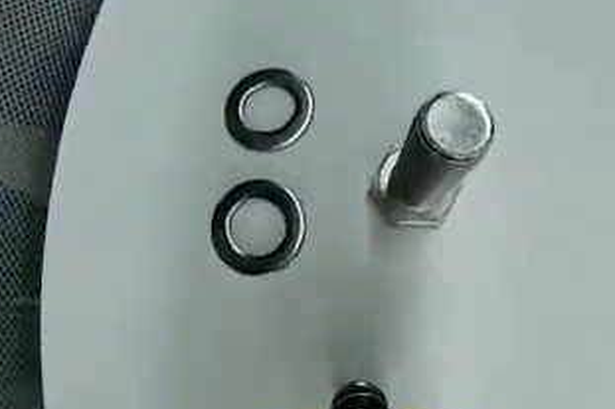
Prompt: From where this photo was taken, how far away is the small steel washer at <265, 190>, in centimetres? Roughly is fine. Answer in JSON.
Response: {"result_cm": 15}

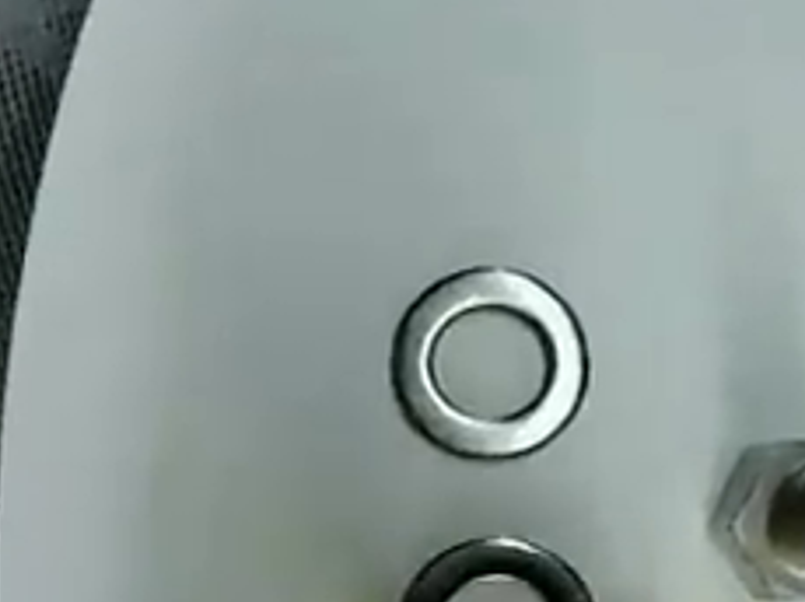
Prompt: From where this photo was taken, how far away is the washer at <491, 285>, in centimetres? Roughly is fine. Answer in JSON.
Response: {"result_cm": 14}

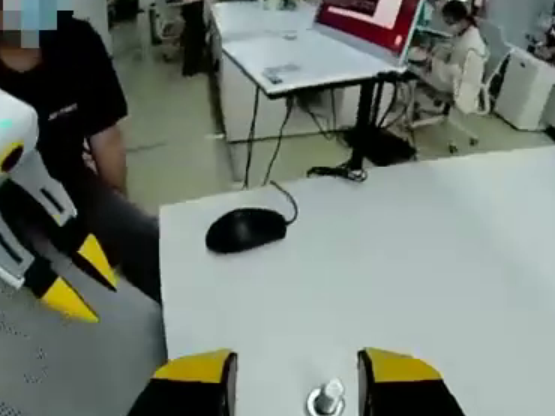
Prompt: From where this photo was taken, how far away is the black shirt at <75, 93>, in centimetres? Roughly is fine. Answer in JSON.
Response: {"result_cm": 60}

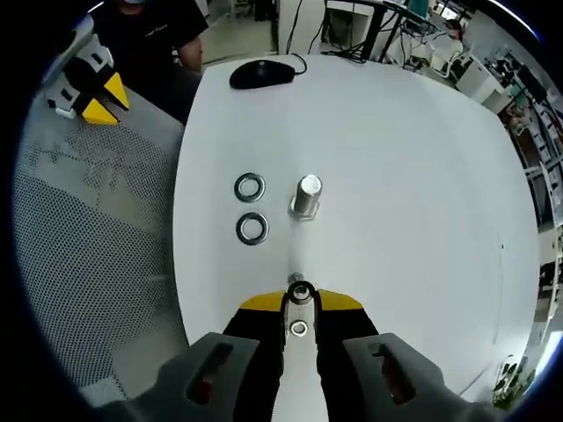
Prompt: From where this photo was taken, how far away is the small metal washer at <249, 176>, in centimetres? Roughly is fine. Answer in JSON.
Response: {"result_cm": 21}

